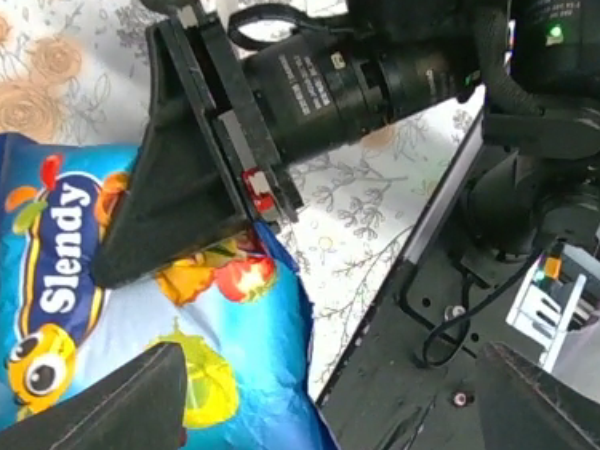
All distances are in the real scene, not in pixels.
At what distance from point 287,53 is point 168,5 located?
0.088m

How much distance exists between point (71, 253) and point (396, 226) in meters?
0.219

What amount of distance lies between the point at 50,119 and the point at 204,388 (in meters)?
0.207

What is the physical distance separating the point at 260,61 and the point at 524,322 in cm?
26.5

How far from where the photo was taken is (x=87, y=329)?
30.6cm

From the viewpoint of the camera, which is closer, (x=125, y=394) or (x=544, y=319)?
(x=125, y=394)

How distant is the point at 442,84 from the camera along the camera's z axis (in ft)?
1.038

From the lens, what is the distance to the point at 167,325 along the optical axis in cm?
30.5

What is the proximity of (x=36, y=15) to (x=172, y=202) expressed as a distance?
7.65 inches

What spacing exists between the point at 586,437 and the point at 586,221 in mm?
304

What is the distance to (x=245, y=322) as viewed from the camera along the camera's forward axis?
0.992ft

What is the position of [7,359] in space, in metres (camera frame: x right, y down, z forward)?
(-0.126, 0.059, 0.303)

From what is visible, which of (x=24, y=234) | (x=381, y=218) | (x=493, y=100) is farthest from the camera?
(x=381, y=218)

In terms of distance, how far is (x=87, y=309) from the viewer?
31.0 cm

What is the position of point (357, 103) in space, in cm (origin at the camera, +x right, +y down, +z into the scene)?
(2.7, -5.4, 31.3)

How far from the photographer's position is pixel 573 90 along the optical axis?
0.292 m

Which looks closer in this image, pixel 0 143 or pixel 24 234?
pixel 24 234

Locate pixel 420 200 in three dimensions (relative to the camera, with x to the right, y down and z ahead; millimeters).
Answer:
(83, -16, 471)

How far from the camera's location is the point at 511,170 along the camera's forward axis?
0.424 meters

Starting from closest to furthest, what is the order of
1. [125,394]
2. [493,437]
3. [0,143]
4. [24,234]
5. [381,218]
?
[125,394] < [493,437] < [24,234] < [0,143] < [381,218]

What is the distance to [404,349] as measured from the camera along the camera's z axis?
429mm

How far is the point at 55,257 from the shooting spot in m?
0.319

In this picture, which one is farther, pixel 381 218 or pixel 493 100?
pixel 381 218
